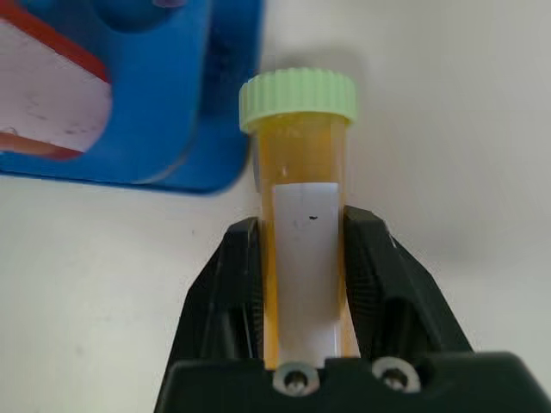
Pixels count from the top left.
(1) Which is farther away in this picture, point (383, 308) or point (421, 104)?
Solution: point (421, 104)
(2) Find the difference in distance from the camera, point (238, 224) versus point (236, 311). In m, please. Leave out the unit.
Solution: 0.026
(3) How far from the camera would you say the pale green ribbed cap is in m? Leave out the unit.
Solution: 0.082
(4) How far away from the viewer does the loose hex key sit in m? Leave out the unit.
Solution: loose hex key not visible
